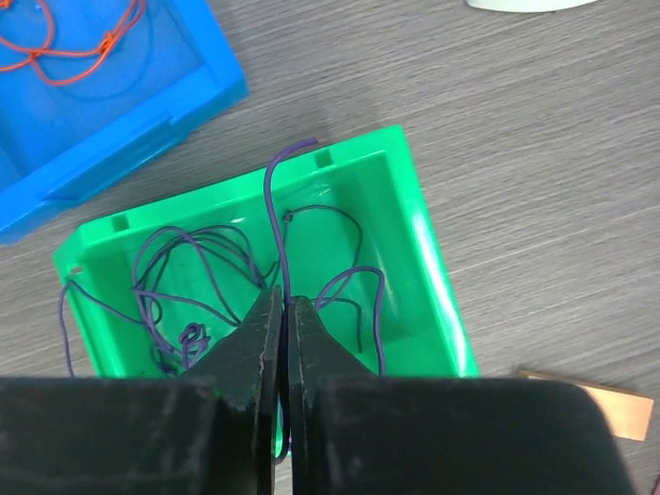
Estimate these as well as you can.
Which lies at the greater depth: the spot at (393,245) or the spot at (543,134)?
The spot at (543,134).

how much further is the spot at (537,24) than the spot at (100,353) from the cam
0.057 metres.

Which sits further from the lens, the spot at (505,34) or the spot at (298,347)?
The spot at (505,34).

How far away does the spot at (143,267) sit from the point where this was shot?
0.255 metres.

How much distance lies between the spot at (393,245) and the spot at (298,347), point to point?
0.141 metres.

